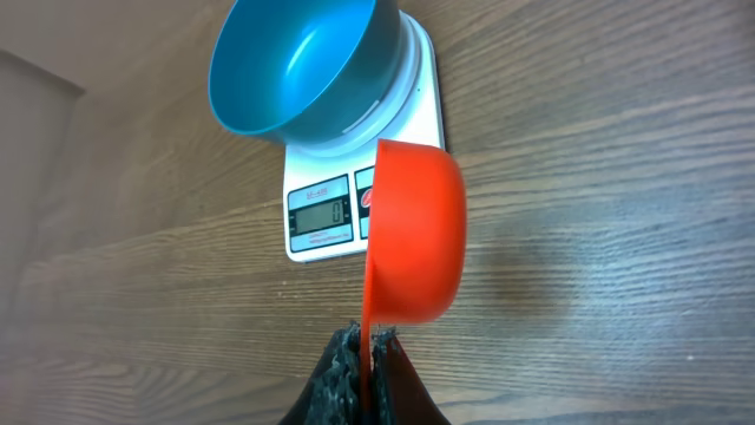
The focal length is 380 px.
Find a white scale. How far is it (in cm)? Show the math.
Pixel: (328, 170)
Endpoints: (286, 248), (434, 57)
Apparent size = sqrt((434 - 286)^2 + (248 - 57)^2) = 242 px
Physical size ≈ 20.0 cm
Depth = focal length * physical size / apparent size = 380 * 20.0 / 242 = 31.4 cm
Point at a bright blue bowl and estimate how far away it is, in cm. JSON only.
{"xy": [304, 58], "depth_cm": 35.1}
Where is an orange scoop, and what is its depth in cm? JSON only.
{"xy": [418, 214], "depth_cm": 10.7}
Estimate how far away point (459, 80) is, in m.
0.305
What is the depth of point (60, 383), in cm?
52.0
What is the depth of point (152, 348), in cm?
42.8
